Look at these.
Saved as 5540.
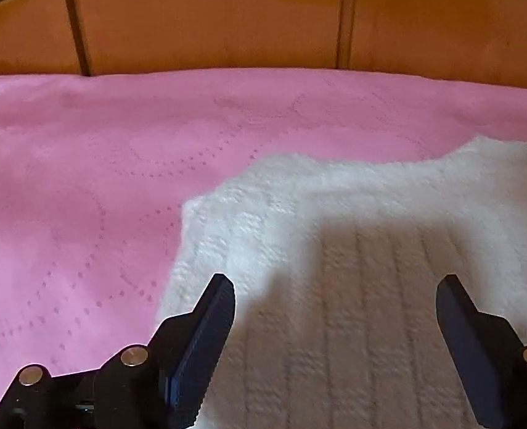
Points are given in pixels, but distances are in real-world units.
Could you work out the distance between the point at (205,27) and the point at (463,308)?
Roughly 0.433 m.

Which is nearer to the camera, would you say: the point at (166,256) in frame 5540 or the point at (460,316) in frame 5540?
The point at (460,316) in frame 5540.

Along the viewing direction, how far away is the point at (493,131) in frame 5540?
Roughly 0.332 m.

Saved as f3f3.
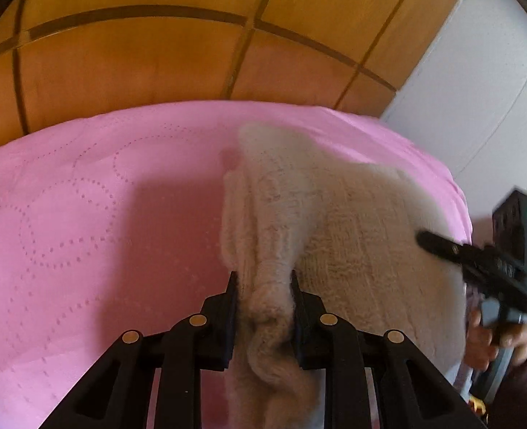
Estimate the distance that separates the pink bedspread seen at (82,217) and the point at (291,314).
Roughly 0.180 m.

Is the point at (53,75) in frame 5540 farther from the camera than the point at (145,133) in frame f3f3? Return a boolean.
True

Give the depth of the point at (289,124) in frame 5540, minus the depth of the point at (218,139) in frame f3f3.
0.065 m.

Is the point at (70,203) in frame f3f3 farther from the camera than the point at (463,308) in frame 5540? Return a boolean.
True

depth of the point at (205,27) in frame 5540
Roughly 0.421 m.

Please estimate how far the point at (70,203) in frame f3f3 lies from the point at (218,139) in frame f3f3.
Roughly 0.196 m.

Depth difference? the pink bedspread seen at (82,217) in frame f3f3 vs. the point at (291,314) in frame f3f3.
Roughly 0.052 m.

